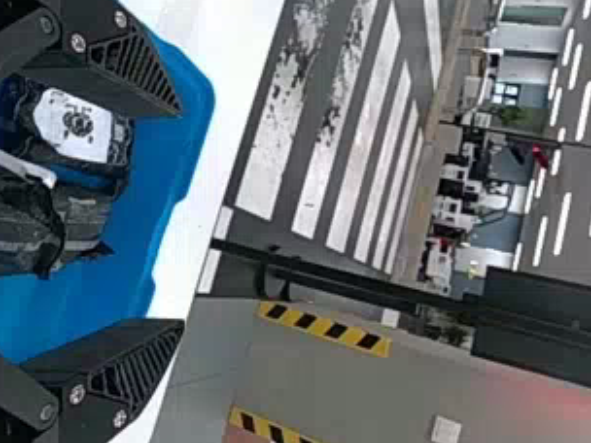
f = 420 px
what is distance of the spot at [325, 37] to the camera
2.55 metres

Range to the spot at [158, 292]?
0.53 metres

what depth is the spot at [362, 82] at
3.35 metres

Distance of the spot at [434, 407] relative to the spot at [411, 364]?
0.23 metres

Please identify which of the spot at [14, 170] and the spot at [350, 370] is nearest the camera.
the spot at [14, 170]

What's the depth to the spot at [434, 407]?
2.08 metres

How far into the scene is the spot at [411, 364], counting from the camera?
2.16 metres

